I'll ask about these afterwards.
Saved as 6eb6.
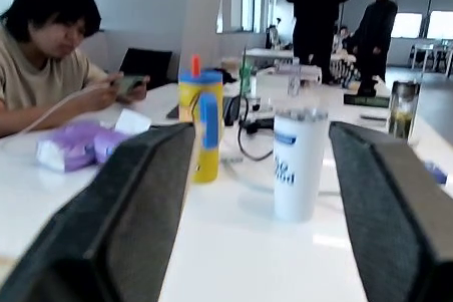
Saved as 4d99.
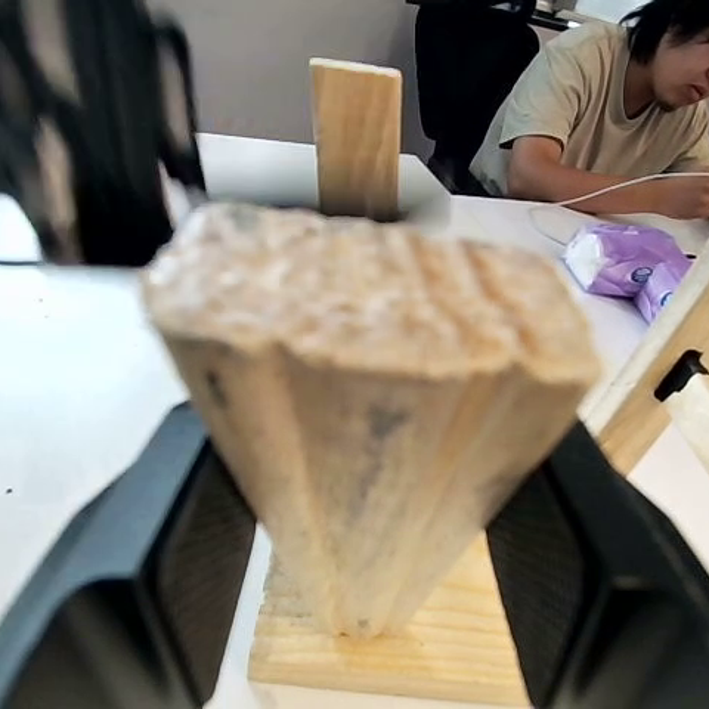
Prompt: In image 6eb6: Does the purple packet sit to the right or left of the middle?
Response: left

